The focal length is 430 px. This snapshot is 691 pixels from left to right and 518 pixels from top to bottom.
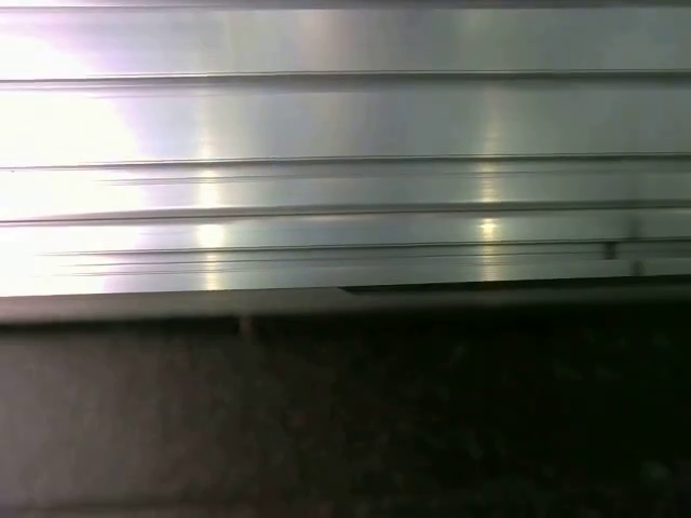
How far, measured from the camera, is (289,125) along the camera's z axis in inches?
7.83

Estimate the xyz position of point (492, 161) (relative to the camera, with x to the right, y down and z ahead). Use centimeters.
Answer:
(7.0, -4.9, 20.3)

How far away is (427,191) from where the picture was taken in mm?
203

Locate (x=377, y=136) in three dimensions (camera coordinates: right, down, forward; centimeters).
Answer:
(1.5, -6.0, 20.0)

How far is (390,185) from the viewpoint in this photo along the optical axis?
0.664 ft

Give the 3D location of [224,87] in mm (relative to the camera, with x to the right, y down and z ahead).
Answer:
(-56, -82, 196)

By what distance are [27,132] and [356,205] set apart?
15.7 cm

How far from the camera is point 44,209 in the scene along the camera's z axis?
202mm

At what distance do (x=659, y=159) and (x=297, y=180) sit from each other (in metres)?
0.176

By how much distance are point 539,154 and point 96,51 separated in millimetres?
212

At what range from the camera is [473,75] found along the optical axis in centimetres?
19.7

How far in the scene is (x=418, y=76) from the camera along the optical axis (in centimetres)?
19.7

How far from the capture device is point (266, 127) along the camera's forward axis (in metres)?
0.199

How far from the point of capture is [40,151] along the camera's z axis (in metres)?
0.198

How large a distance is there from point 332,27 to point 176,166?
0.319 ft

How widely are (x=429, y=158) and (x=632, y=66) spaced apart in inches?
4.07

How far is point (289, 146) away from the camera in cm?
20.0

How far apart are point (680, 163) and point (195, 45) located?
0.239 meters
